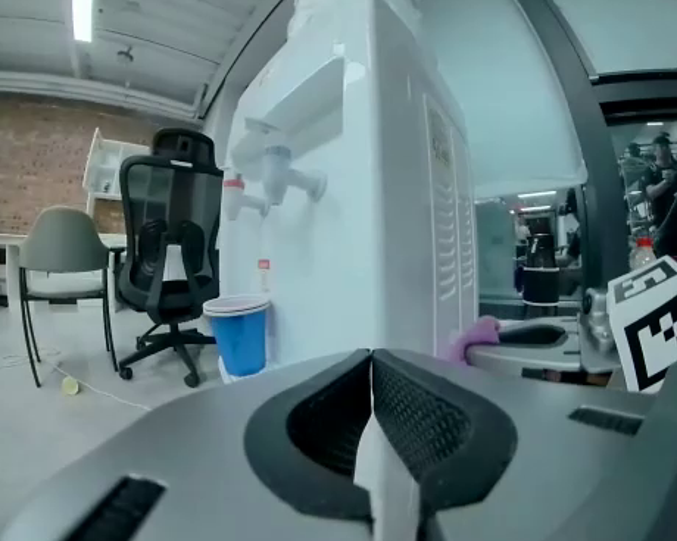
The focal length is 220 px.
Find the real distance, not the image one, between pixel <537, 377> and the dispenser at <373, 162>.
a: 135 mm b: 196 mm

b

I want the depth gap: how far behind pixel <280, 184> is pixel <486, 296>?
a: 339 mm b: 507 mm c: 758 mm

b

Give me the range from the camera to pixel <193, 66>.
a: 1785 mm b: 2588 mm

a

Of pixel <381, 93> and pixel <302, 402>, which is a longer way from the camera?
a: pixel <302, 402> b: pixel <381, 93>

b

